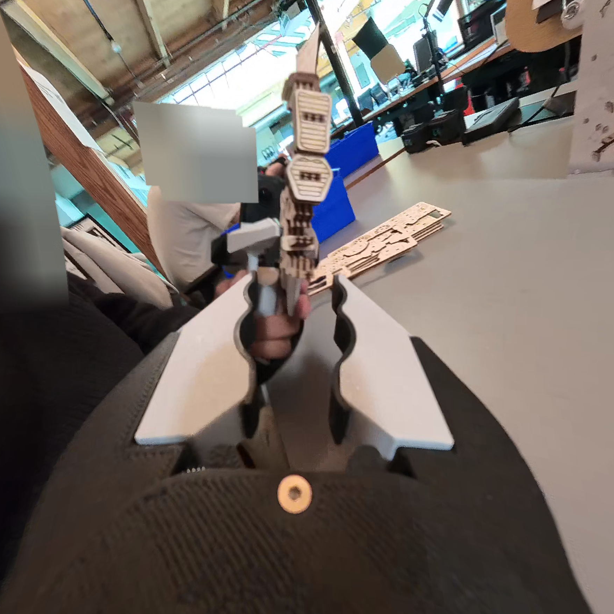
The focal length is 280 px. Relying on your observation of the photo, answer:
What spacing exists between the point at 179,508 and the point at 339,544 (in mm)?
27

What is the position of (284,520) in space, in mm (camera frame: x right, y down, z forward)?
(-4, 35, 48)

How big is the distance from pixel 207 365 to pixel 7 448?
22.4 centimetres

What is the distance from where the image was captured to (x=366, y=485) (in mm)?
52

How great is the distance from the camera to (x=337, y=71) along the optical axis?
1.445 m

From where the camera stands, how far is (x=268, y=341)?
23.8 centimetres

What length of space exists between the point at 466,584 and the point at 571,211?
0.344 meters

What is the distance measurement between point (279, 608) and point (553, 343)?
217 mm

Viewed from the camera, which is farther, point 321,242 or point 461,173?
point 321,242

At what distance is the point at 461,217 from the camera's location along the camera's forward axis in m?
0.367

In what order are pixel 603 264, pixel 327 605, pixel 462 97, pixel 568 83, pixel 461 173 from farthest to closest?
pixel 462 97
pixel 568 83
pixel 461 173
pixel 603 264
pixel 327 605

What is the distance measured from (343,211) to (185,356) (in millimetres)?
526

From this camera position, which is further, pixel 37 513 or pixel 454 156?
pixel 454 156

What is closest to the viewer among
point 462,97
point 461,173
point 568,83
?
point 461,173

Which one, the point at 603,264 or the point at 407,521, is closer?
the point at 407,521

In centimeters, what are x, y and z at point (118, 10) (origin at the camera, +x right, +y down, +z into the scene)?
(-247.9, -387.8, 347.9)

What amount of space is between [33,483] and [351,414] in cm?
25.0

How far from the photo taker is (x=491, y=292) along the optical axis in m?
0.244

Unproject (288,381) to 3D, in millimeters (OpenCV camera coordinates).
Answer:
(-20, 76, 292)

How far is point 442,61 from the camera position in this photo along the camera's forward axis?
7.803 feet

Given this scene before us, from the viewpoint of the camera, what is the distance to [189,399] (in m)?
0.070

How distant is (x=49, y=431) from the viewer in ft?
0.710

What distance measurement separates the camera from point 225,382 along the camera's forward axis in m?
0.075
